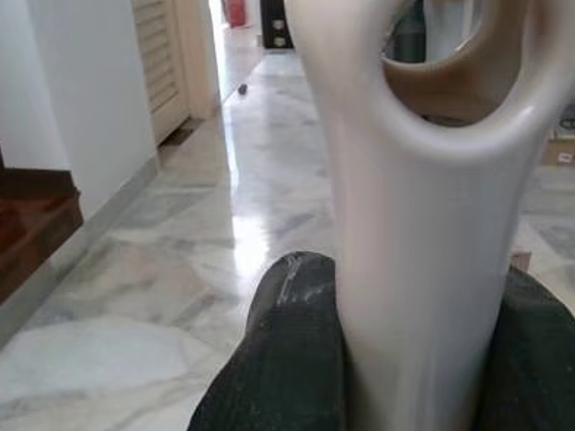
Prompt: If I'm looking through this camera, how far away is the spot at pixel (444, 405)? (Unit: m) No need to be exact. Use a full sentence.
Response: Looking through the camera, the spot at pixel (444, 405) is about 0.07 m away.

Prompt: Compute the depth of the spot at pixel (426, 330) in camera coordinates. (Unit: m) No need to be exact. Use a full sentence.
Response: In this image, the depth of the spot at pixel (426, 330) is roughly 0.07 m.

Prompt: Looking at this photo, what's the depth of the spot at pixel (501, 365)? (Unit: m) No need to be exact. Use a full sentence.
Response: In this image, the depth of the spot at pixel (501, 365) is roughly 0.07 m.

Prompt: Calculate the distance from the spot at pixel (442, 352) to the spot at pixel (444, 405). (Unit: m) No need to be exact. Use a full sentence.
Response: Going straight from the spot at pixel (442, 352) to the spot at pixel (444, 405) covers 0.01 m.

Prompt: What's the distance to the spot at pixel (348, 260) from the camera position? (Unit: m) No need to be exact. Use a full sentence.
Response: From where the picture was taken, the spot at pixel (348, 260) is about 0.07 m away.

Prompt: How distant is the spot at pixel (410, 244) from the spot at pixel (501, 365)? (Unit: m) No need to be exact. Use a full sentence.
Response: From the spot at pixel (501, 365) to the spot at pixel (410, 244) it is 0.02 m.

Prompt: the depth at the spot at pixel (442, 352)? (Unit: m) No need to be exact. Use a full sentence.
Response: Seen from the camera, the spot at pixel (442, 352) lies at a depth of 0.07 m.

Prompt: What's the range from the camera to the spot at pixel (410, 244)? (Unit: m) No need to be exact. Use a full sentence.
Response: The spot at pixel (410, 244) lies at roughly 0.06 m from the camera.

